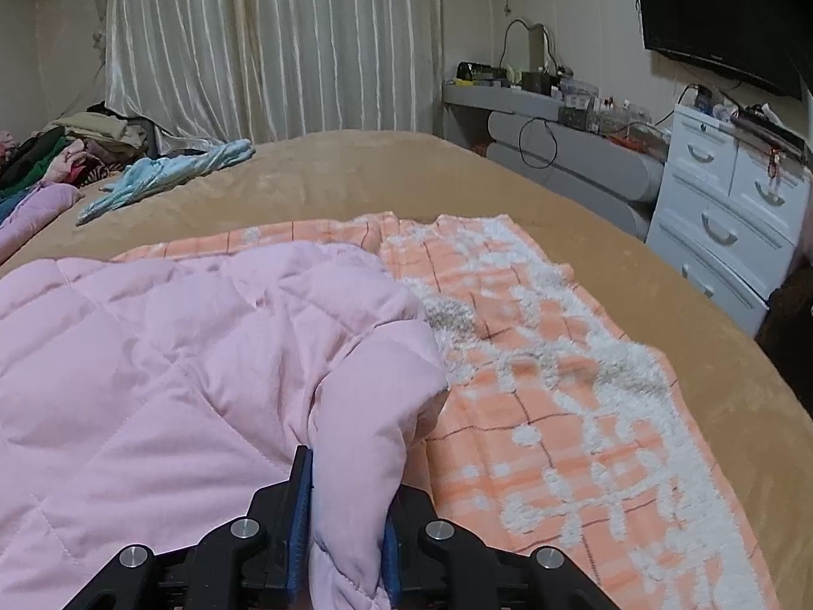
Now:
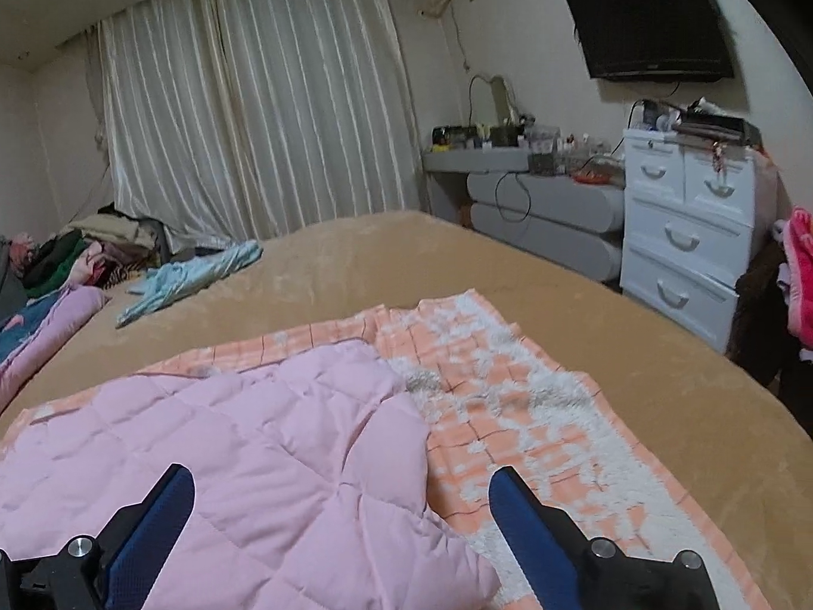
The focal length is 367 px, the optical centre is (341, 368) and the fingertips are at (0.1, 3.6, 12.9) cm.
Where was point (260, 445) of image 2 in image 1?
[164, 390]
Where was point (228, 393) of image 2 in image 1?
[144, 285]
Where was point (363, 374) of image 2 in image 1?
[360, 284]
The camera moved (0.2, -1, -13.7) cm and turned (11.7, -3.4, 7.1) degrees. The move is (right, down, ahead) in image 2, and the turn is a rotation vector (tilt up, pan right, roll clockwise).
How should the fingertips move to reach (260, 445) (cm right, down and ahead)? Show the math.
Match in image 1: (164, 390)
Lens distortion: too large to triangulate
Depth: about 24.9 cm
Right of the camera: about -5.7 cm
Down from the camera: about 5.4 cm
Offset = (right, down, depth) - fingertips = (-5.7, 5.4, 24.9) - (0.1, 3.6, 12.9) = (-5.8, 1.8, 12.0) cm
Between the fingers? no
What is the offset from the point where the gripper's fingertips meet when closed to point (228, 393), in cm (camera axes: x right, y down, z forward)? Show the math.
Match in image 1: (144, 285)
Lens distortion: too large to triangulate
Depth: about 31.4 cm
Right of the camera: about -10.0 cm
Down from the camera: about 2.3 cm
Offset = (right, down, depth) - fingertips = (-10.0, 2.3, 31.4) - (0.1, 3.6, 12.9) = (-10.1, -1.3, 18.5) cm
Between the fingers? no
